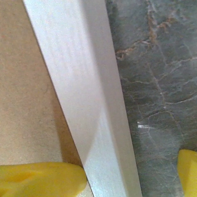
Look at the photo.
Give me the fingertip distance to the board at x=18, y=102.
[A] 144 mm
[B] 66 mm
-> [B]
